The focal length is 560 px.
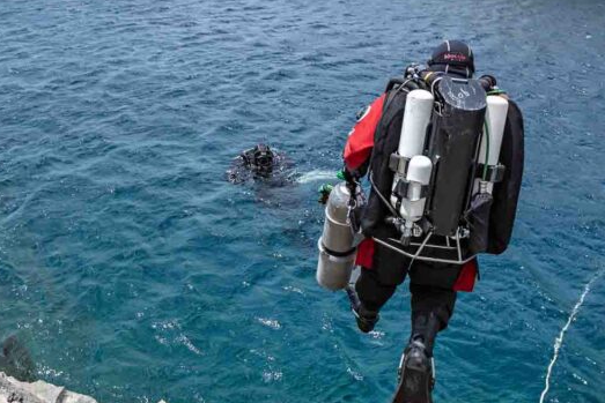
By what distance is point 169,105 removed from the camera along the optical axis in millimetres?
15742

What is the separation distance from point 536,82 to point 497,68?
1791 millimetres

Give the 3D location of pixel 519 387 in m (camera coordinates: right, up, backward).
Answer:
(2.54, -2.17, -6.90)

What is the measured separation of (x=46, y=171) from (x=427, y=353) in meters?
10.0

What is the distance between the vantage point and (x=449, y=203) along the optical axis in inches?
161

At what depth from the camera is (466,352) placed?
744 centimetres

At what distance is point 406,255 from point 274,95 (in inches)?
504

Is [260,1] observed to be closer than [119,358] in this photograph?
No

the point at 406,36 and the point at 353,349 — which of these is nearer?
the point at 353,349

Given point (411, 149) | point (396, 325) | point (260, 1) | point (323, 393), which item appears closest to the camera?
point (411, 149)

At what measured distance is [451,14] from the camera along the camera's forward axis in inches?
1117

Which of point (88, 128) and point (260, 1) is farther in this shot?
point (260, 1)

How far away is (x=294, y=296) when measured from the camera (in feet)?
27.4

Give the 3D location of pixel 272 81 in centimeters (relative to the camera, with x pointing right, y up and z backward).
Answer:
(-101, 397, -1796)

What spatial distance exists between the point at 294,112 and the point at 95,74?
7.73 metres

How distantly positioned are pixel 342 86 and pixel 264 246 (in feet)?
30.8

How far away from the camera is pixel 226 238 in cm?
969

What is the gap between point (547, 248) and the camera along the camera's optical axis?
9490 mm

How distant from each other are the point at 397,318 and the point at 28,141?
33.0ft

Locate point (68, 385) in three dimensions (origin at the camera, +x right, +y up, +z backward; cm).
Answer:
(-288, -224, -678)

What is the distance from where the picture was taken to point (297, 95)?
16.7 meters

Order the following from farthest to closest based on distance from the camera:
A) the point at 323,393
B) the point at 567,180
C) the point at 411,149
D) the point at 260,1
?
the point at 260,1 → the point at 567,180 → the point at 323,393 → the point at 411,149

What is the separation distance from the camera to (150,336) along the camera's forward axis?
753 cm
